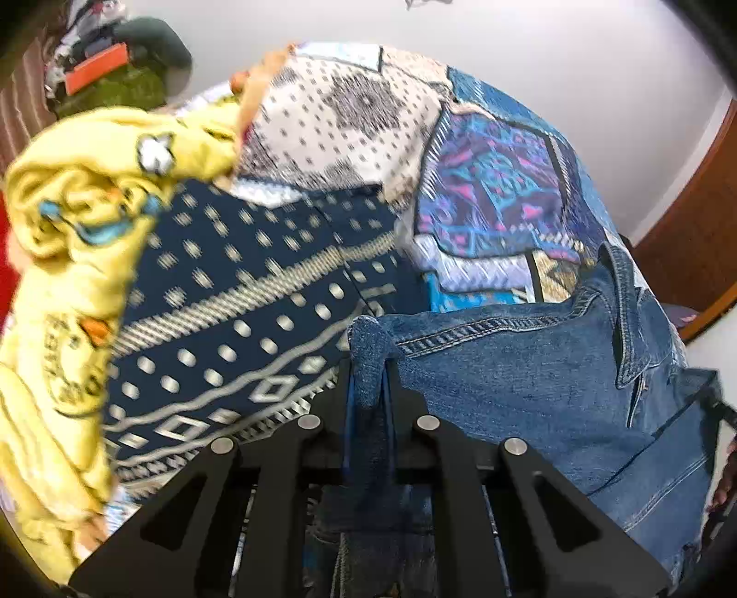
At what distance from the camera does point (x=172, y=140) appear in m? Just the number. 0.181
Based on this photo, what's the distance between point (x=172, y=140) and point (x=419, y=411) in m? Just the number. 0.280
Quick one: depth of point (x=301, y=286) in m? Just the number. 0.187
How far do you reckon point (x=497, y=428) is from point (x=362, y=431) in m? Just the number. 0.077
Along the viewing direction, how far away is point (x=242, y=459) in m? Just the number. 0.063
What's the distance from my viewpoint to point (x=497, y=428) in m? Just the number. 0.125
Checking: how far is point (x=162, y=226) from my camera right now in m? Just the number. 0.160
